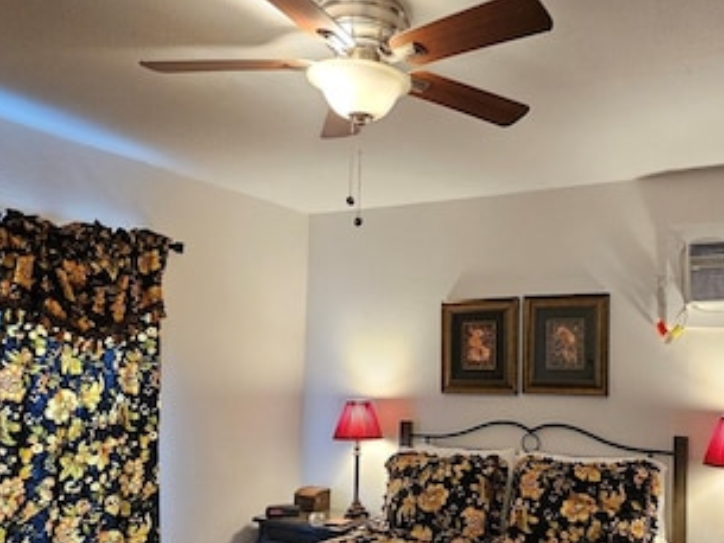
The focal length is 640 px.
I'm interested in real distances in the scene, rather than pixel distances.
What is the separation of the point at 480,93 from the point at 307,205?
8.16ft

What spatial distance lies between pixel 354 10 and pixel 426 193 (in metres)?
1.92

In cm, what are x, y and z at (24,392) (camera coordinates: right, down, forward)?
(-129, 52, 292)

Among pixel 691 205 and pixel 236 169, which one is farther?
pixel 236 169

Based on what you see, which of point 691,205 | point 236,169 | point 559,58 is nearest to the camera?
point 559,58

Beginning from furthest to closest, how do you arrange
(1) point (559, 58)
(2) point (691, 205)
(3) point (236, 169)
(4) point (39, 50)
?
1. (3) point (236, 169)
2. (2) point (691, 205)
3. (4) point (39, 50)
4. (1) point (559, 58)

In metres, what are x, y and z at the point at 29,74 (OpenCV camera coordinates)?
(-1.06, -0.64, 2.62)

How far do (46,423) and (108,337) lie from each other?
17.2 inches

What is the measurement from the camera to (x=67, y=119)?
3052 mm

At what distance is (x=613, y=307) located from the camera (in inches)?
121

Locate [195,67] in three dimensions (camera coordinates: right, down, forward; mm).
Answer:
(-383, -502, 1847)

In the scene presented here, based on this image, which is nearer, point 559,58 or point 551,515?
point 559,58

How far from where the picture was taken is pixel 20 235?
9.70 ft

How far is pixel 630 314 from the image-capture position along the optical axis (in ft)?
9.83

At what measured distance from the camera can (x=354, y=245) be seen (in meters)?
4.14

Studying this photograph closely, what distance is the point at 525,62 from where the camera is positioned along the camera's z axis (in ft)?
6.68

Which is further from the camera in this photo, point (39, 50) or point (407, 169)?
point (407, 169)

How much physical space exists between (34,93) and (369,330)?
1976 millimetres

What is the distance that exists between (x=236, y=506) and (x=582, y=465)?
2.02 m

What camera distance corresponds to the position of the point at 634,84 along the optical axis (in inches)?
82.4

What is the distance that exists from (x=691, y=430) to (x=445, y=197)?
188 centimetres

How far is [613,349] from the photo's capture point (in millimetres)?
3019

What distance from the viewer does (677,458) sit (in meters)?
2.68
